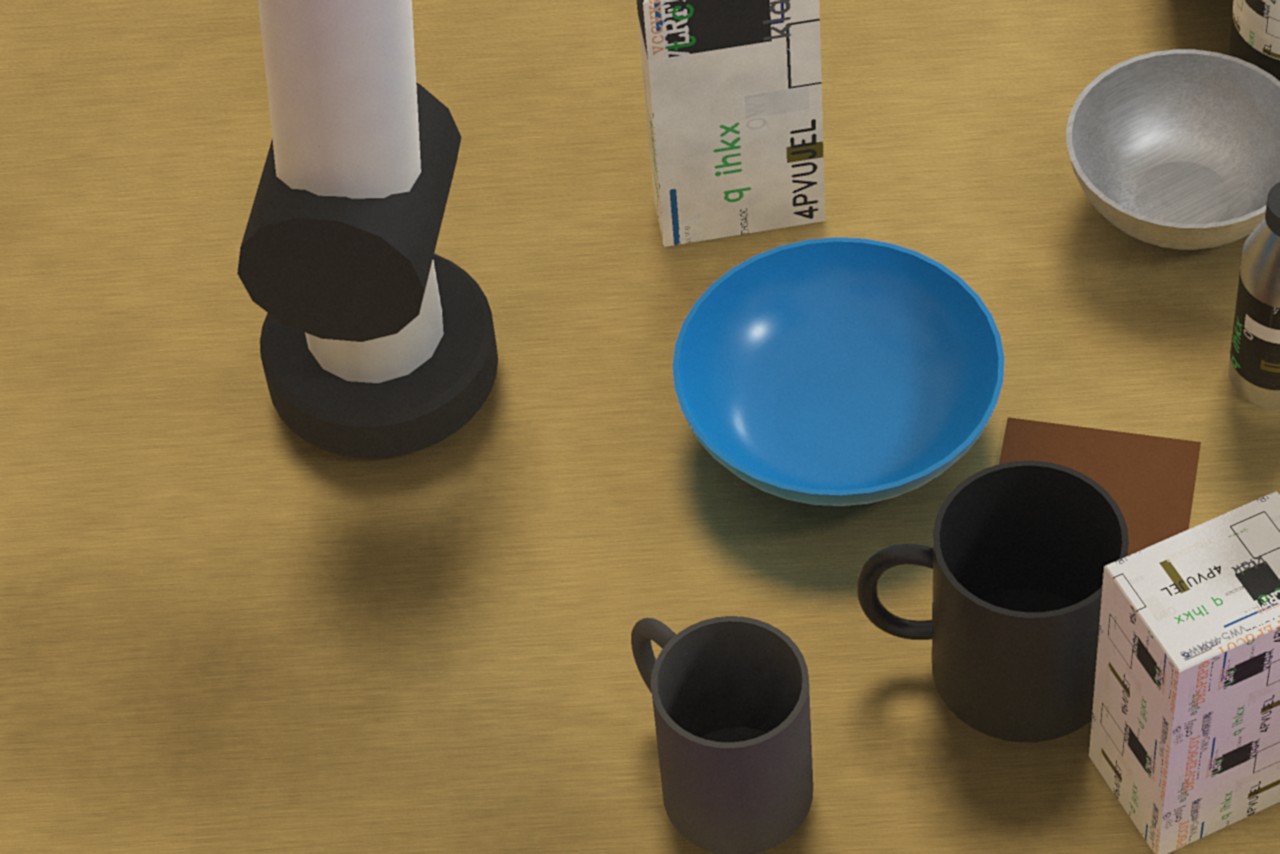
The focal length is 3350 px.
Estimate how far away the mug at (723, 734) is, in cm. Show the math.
Physical size ≈ 7.2 cm
Edge pixels: (656, 737), (810, 731)
Size in the image = √((810 − 656)² + (737 − 731)²) = 154 px
Distance from the camera = focal length × physical size ÷ size in the image = 3350 × 7.2 ÷ 154 = 156.6 cm
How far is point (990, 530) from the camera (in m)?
1.65
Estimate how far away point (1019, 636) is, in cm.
156.7
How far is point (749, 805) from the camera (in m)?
1.57
